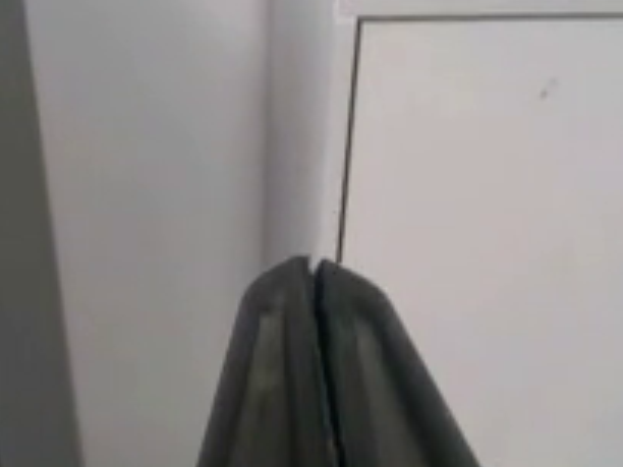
What depth does the camera see pixel (7, 428) at? Answer: Maybe 61.3 centimetres.
What depth would a depth sensor at the camera report for pixel (80, 410)? Answer: The camera is 100.8 centimetres from pixel (80, 410).
Where along the depth axis is pixel (151, 373), counting from the camera? Answer: 99.8 centimetres from the camera.
Estimate the camera's range to pixel (71, 123). Answer: 82.9 centimetres from the camera.
quick q: pixel (87, 96) farther from cam than pixel (367, 218)? True or false? Answer: true
camera to pixel (343, 22) distance pls Answer: 48.2 centimetres, roughly.
